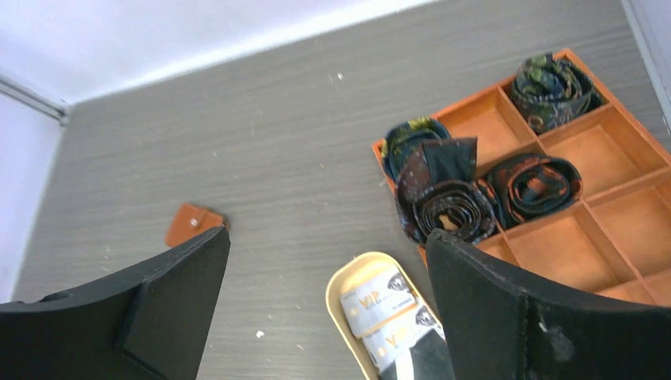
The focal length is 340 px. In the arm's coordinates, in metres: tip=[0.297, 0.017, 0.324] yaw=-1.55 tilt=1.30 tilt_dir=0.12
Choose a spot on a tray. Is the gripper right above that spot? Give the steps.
Tray: pixel (595, 247)
Where the gripper would land: (415, 301)
Gap right in the picture ≈ 0.193 m
Gap up in the picture ≈ 0.047 m
Picture right, in the arm's axes = (cos(yaw), sin(yaw)) = (cos(-1.55), sin(-1.55)) = (0.021, -1.000)
Picture up, in the arm's axes = (-sin(yaw), cos(yaw)) = (1.000, 0.021)
Move = gap right × picture right + gap up × picture up = 0.193 × (0.021, -1.000) + 0.047 × (1.000, 0.021) = (0.051, -0.192) m
Goal = tip + move = (0.297, 0.017) + (0.051, -0.192) = (0.348, -0.175) m
Distance to move = √(0.051² + (-0.192)²) = 0.199 m
Lined up (within 0.02 m)? 0.199 ≥ 0.02, so no
